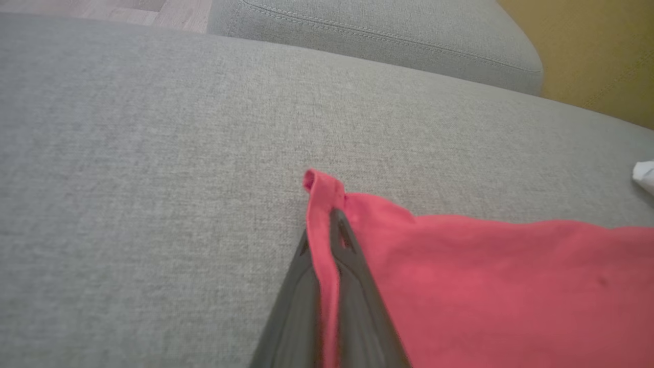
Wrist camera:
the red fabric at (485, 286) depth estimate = 0.101 meters
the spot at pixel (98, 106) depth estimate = 0.114 meters
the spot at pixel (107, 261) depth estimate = 0.079 meters
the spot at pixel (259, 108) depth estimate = 0.134 meters
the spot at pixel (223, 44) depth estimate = 0.166 meters
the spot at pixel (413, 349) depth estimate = 0.082 meters
